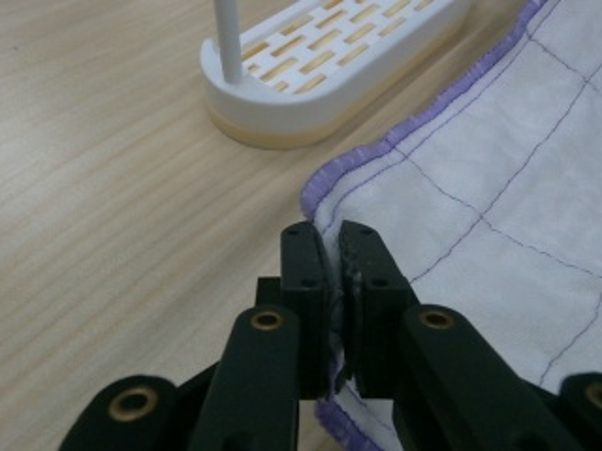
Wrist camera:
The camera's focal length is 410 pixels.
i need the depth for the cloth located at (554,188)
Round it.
Approximately 0.16 metres.
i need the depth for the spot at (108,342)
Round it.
Approximately 0.13 metres.
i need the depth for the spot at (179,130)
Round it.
Approximately 0.18 metres.
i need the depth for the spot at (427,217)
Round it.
Approximately 0.14 metres.
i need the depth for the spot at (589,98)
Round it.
Approximately 0.18 metres.
